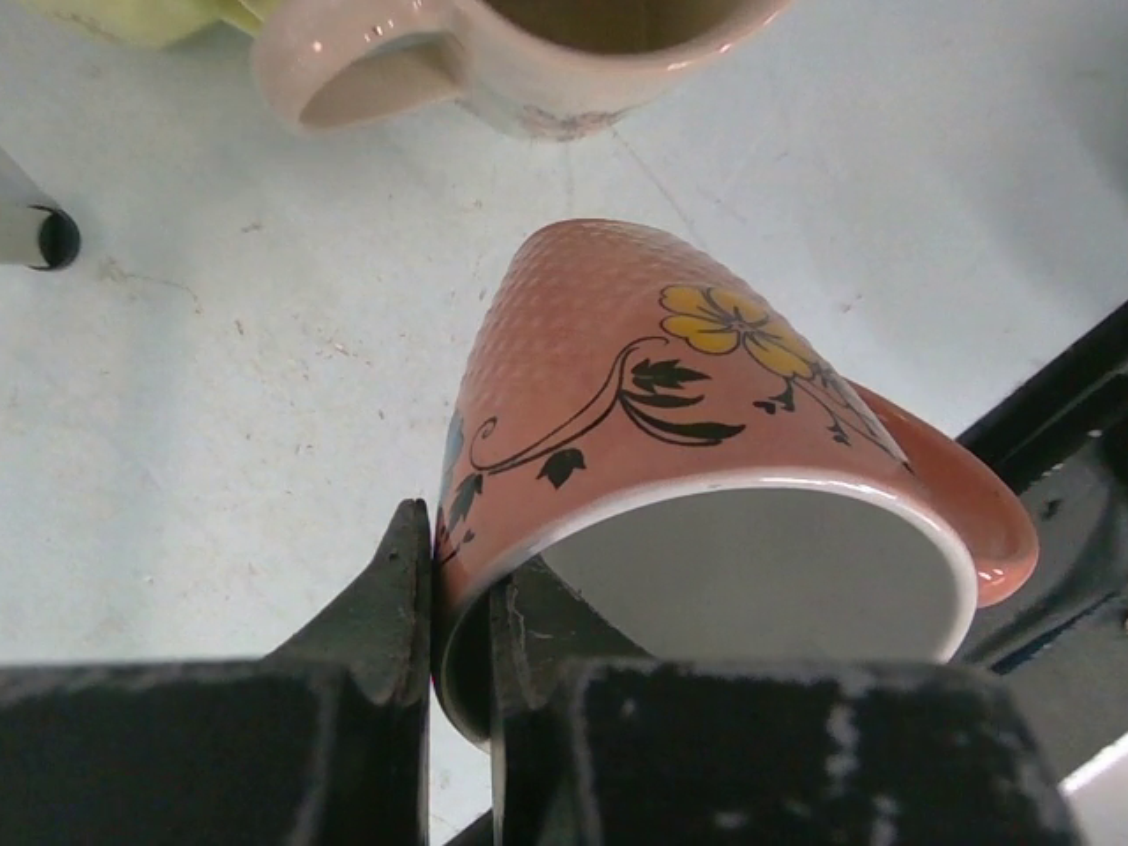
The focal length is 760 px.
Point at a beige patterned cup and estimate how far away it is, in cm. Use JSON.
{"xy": [547, 62], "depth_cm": 14.5}
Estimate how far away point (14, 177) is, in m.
0.277
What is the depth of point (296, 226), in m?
0.281
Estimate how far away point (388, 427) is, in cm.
29.6
